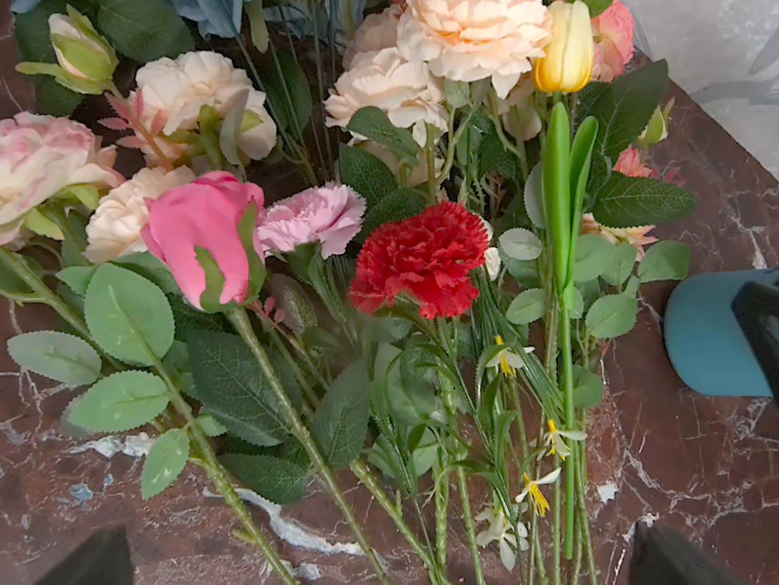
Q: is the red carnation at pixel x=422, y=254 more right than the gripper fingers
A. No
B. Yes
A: B.
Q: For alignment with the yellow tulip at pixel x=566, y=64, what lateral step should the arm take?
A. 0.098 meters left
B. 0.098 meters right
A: B.
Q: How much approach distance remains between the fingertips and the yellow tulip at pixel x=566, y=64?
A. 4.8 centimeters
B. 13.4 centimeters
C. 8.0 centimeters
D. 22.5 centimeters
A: D.
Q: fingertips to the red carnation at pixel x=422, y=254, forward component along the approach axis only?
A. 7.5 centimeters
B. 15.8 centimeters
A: B.
